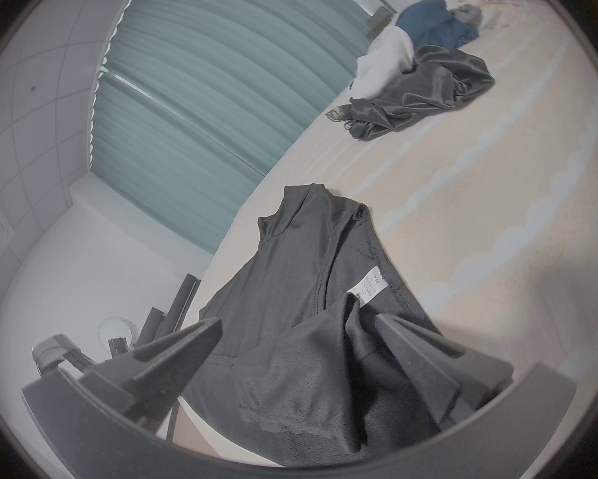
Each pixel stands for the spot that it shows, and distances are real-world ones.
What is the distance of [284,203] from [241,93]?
1427 millimetres

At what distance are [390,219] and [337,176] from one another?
6.24 inches

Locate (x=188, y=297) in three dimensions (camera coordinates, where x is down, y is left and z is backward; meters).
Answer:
(0.801, 1.493, -2.020)

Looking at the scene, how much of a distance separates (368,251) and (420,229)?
0.048 m

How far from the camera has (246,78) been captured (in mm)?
1029

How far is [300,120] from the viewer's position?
1283 millimetres

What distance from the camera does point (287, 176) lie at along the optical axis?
0.612 m

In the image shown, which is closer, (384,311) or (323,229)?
(384,311)

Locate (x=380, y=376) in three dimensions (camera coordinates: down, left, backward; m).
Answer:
(0.076, -0.045, -0.075)

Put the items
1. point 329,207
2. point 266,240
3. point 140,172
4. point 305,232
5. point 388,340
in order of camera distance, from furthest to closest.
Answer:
point 140,172 → point 266,240 → point 305,232 → point 329,207 → point 388,340

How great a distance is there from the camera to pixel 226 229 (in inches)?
87.83

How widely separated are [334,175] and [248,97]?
1.463 meters

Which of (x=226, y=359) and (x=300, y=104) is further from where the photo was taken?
(x=300, y=104)

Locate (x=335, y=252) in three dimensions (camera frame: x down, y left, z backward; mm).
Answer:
(13, -37, -175)

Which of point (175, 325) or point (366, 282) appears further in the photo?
point (175, 325)

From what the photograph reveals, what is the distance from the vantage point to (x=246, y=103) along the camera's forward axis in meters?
1.179

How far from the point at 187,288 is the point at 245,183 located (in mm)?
1644

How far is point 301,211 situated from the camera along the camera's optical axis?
0.934ft

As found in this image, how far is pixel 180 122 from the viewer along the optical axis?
124.4 cm

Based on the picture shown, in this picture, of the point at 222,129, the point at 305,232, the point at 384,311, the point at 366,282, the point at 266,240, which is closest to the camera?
the point at 384,311

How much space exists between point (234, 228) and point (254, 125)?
0.963 metres

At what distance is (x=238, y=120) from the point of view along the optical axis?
1285 millimetres

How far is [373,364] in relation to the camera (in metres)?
0.079
